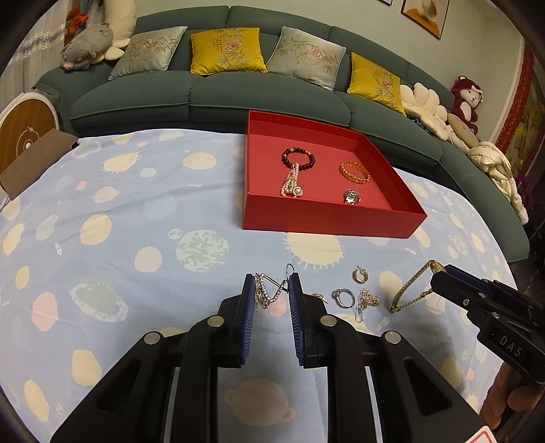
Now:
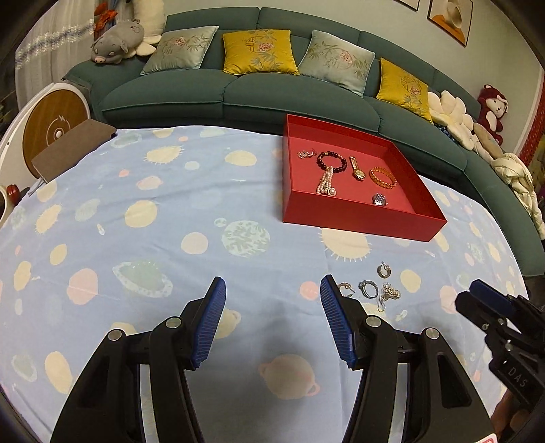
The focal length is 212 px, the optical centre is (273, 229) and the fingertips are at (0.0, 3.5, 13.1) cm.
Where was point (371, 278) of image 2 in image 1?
[346, 285]
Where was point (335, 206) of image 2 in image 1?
[301, 207]
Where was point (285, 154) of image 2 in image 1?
[245, 154]
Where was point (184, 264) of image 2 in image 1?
[137, 283]
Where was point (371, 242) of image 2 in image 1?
[344, 245]
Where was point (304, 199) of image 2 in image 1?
[265, 202]
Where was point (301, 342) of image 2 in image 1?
[270, 365]
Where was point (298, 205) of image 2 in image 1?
[258, 209]
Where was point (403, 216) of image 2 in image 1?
[379, 214]
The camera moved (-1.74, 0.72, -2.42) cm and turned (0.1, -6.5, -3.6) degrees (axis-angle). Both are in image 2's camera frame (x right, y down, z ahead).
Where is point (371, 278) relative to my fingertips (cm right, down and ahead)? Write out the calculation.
Same point in image 1: (346, 285)
Lens distortion: large, but it mostly cancels out here
With the camera's turn undone = (346, 285) rotated by (-0.1, 6.5, 3.6) degrees = (370, 293)
Disparity in y = 293 - 278 = 15 px
Pixels from centre = 293 - 229 = 64 px
Depth = (focal length * move down - pixels from centre * move ahead) / disparity = (212 * 0.72 - 64 * (-2.42)) / 15 = (152.64 - (-154.88)) / 15 = 307.52 / 15 = 20.5 cm
Right of the camera: about 10.5 cm
Down from the camera: about 5.3 cm
Offset = (right, down, depth) - fingertips = (10.5, 5.3, 20.5) - (0.0, 3.5, 13.1) = (10.5, 1.8, 7.4) cm
Between the fingers? no
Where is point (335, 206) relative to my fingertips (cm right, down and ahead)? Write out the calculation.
Same point in image 1: (301, 207)
Lens distortion: small
With the camera's turn undone = (301, 207) rotated by (-0.1, 6.5, 3.6) degrees = (327, 209)
Disparity in x = 327 - 335 = -8 px, too small to triangulate
Depth by eye: about 22.0 cm
Right of the camera: about 6.6 cm
Down from the camera: about -2.4 cm
Offset = (right, down, depth) - fingertips = (6.6, -2.4, 22.0) - (0.0, 3.5, 13.1) = (6.6, -5.9, 8.9) cm
Between the fingers? no
